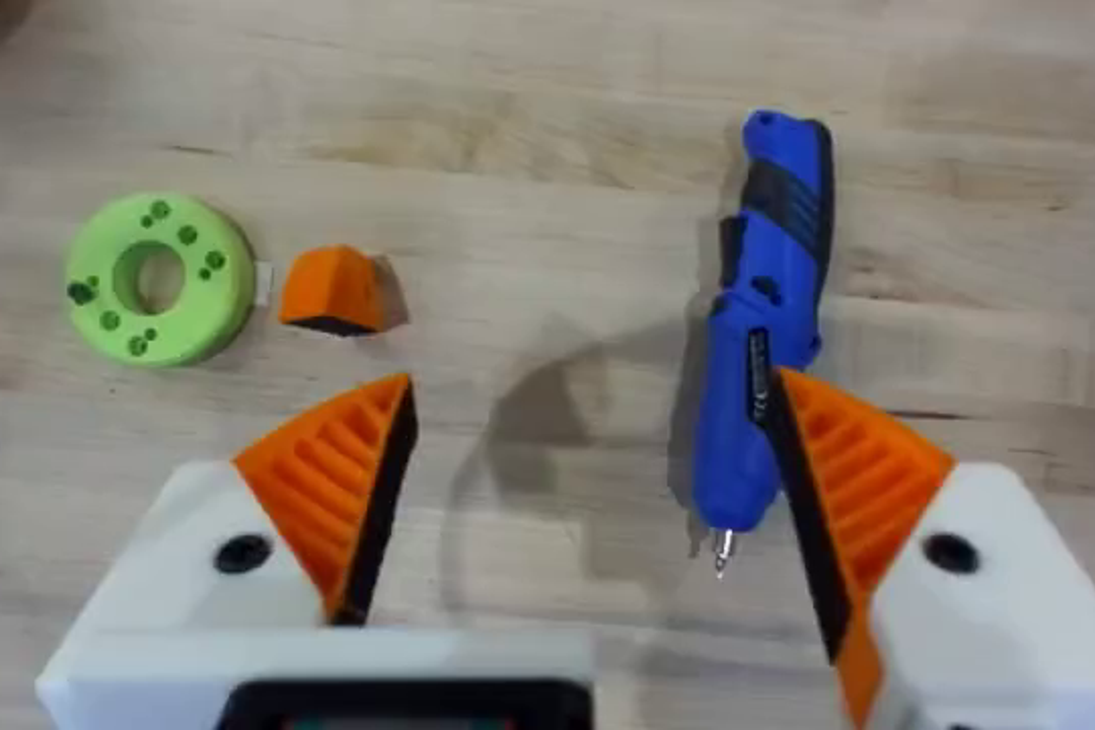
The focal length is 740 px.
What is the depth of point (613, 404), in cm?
38.9
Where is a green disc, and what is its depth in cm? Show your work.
Position in the image: (149, 224)
Edges: (67, 279), (254, 279)
Size in pixels = 254 - 67 = 187 px
True size ≈ 9.0 cm
Depth = focal length * true size / size in pixels = 740 * 9.0 / 187 = 35.6 cm
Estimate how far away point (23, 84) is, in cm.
39.8
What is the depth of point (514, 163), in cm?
39.5
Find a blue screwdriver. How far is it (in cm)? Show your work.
Position in the image: (775, 240)
Edges: (708, 339), (817, 351)
Size in pixels = sqrt((817 - 708)^2 + (351 - 339)^2) = 110 px
True size ≈ 5.3 cm
Depth = focal length * true size / size in pixels = 740 * 5.3 / 110 = 35.7 cm
